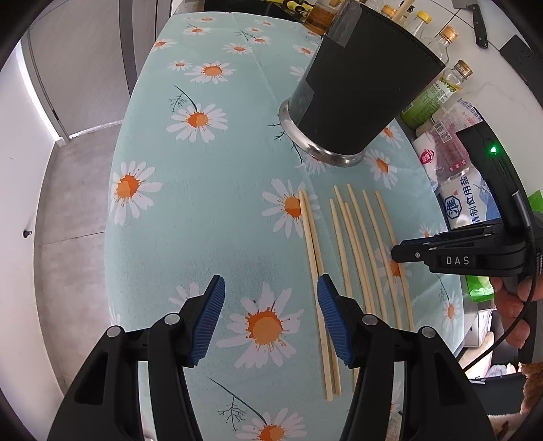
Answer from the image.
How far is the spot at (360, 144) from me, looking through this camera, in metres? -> 0.200
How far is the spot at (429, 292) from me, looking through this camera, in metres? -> 0.209
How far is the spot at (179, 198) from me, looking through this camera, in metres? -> 0.158
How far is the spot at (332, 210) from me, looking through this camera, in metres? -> 0.196
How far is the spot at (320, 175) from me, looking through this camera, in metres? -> 0.207
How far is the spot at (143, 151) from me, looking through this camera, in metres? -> 0.160
